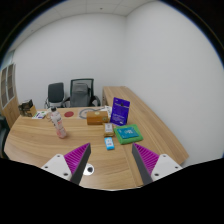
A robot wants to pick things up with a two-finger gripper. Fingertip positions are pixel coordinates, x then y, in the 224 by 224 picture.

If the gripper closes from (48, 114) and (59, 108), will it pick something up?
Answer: Yes

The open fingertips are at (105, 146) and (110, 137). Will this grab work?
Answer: No

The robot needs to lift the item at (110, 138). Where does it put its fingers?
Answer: [[103, 144], [114, 143]]

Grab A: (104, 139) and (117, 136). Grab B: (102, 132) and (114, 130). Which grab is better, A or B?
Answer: B

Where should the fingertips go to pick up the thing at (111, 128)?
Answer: [[102, 131], [114, 130]]

